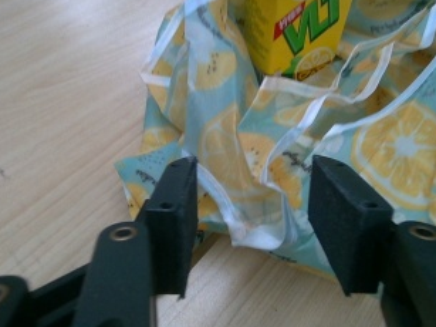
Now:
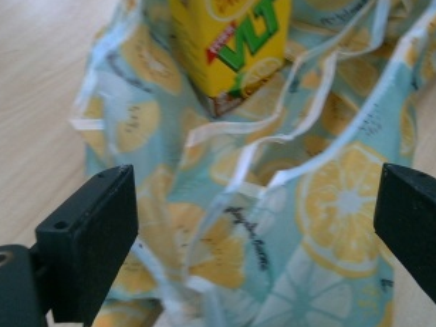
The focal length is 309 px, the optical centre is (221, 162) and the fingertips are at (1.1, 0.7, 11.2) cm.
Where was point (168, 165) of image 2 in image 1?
[238, 107]
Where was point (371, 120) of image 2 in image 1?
[427, 84]
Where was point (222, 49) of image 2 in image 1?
[288, 27]
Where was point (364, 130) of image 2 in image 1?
[420, 92]
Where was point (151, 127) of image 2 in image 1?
[227, 72]
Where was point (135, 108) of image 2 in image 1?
[216, 54]
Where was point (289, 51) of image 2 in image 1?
[340, 48]
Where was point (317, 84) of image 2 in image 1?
[372, 68]
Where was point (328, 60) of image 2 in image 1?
[385, 48]
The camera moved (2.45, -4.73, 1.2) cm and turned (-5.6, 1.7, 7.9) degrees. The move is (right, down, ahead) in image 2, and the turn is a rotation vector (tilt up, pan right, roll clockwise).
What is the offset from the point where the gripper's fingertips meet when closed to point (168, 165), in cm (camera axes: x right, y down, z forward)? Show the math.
In image 1: (238, 107)
Lens distortion: small
With the camera's turn undone = (238, 107) rotated by (5.6, -1.7, -7.9) degrees = (219, 74)
Disparity in y = 74 - 165 = -91 px
Pixels from centre = 74 - 162 = -88 px
Depth = (focal length · move down - pixels from centre · move ahead) / disparity = (309 · (-4.73) - (-88) · 1.2) / (-91) = (-1461.57 - (-105.6)) / (-91) = -1355.97 / (-91) = 14.9 cm
Right of the camera = (x - centre x) · depth / focal length = (168 - 221) · 14.9 / 309 = -2.6 cm
Down from the camera = (y - centre y) · depth / focal length = (165 - 162) · 14.9 / 309 = 0.1 cm
From the fingertips = (right, down, depth) - fingertips = (-2.6, 0.1, 14.9) - (1.1, 0.7, 11.2) = (-3.7, -0.6, 3.7) cm
Between the fingers? no
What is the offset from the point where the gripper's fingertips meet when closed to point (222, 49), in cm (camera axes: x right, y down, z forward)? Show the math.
In image 1: (288, 27)
Lens distortion: small
With the camera's turn undone = (288, 27) rotated by (5.6, -1.7, -7.9) degrees = (259, -18)
Disparity in y = -18 - 49 = -67 px
Pixels from centre = -18 - 162 = -180 px
Depth = (focal length · move down - pixels from centre · move ahead) / disparity = (309 · (-4.73) - (-180) · 1.2) / (-67) = (-1461.57 - (-216)) / (-67) = -1245.57 / (-67) = 18.6 cm
Right of the camera = (x - centre x) · depth / focal length = (222 - 221) · 18.6 / 309 = 0.1 cm
Down from the camera = (y - centre y) · depth / focal length = (49 - 162) · 18.6 / 309 = -6.8 cm
From the fingertips = (right, down, depth) - fingertips = (0.1, -6.8, 18.6) - (1.1, 0.7, 11.2) = (-1.0, -7.5, 7.4) cm
Between the fingers? no
